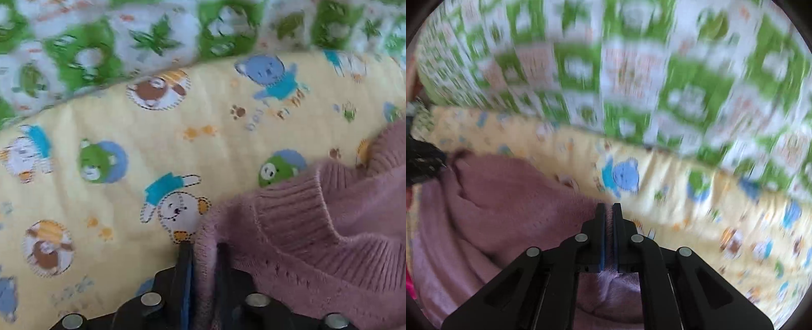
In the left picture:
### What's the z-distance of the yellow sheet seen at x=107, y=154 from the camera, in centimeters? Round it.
14

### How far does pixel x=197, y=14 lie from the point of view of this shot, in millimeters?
142

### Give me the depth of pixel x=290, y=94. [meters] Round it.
0.16

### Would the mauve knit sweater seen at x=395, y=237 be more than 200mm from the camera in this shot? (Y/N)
N

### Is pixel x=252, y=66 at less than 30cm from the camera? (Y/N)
Y

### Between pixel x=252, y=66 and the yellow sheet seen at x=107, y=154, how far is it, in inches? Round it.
4

